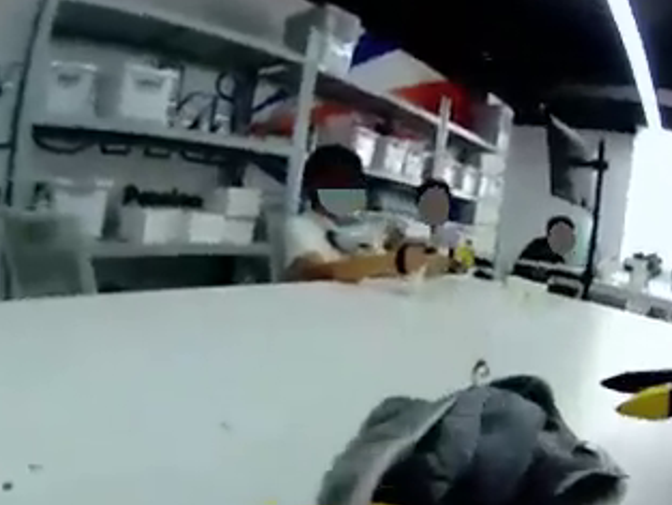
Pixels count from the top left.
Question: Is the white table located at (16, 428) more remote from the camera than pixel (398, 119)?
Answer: No.

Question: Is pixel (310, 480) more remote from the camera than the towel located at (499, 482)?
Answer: Yes.

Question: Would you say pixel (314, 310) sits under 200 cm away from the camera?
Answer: Yes.

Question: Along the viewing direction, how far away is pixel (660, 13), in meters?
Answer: I'd estimate 2.674 m.

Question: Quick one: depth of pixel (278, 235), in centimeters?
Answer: Estimated at 162.6 cm.

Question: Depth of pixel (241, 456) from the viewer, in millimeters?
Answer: Estimated at 371 mm.

